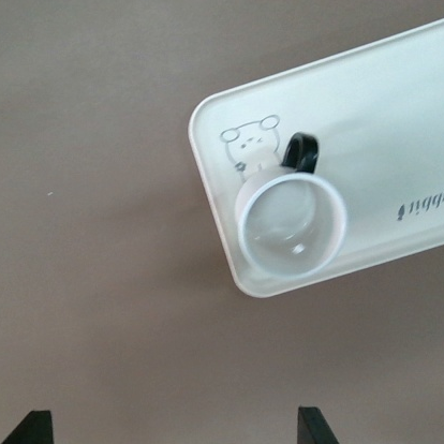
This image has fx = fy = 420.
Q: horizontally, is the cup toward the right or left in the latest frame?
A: Right
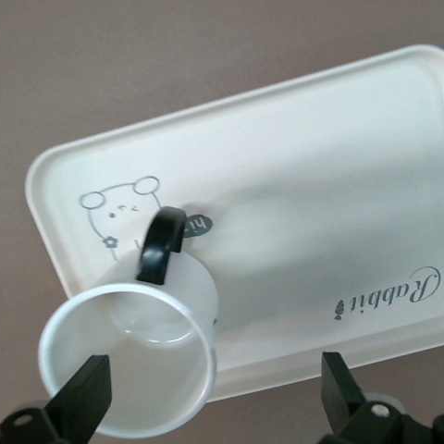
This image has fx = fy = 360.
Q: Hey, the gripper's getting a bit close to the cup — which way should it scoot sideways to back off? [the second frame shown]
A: Right
